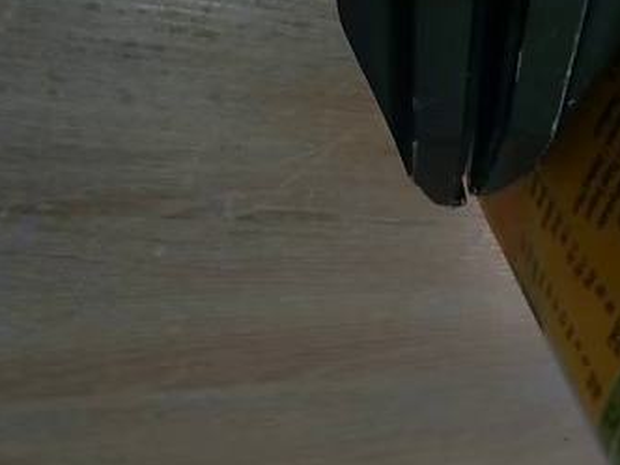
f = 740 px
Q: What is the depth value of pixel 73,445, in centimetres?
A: Pixel 73,445 sits about 32.3 cm away.
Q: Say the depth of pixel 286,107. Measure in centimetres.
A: Depth: 21.9 cm.
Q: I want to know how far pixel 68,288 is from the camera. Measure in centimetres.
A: 25.4 cm from the camera.
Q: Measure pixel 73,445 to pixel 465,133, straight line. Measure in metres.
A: 0.283 m or so.
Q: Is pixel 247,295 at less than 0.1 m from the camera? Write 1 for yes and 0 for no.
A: 0
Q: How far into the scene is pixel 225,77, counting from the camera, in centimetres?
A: 20.8 cm from the camera.
